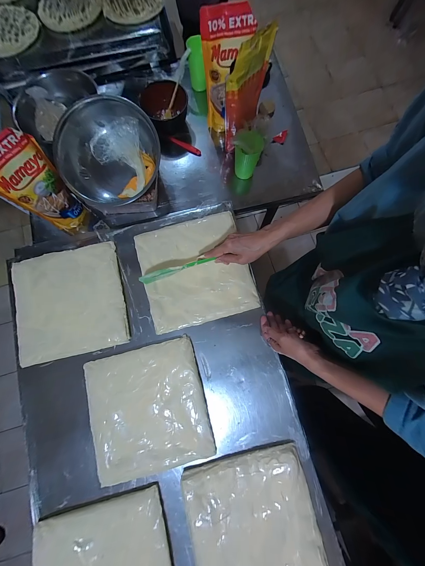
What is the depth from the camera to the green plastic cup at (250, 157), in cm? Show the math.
Opposite edges: (249, 130), (247, 179)
Physical size across the line of sight ≈ 14.2 cm
Apparent size = sqrt((249 - 247)^2 + (179 - 130)^2) = 49 px
Focal length ≈ 210 px
Depth = focal length * physical size / apparent size = 210 * 14.2 / 49 = 60.9 cm
